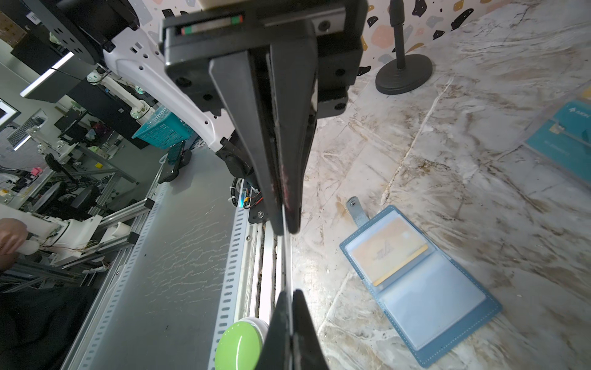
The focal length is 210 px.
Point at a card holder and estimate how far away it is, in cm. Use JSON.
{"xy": [436, 305], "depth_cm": 23.5}
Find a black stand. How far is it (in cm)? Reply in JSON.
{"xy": [401, 76], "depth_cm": 45.5}
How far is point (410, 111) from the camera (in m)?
0.41
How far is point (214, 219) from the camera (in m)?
0.51
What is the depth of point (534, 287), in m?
0.21
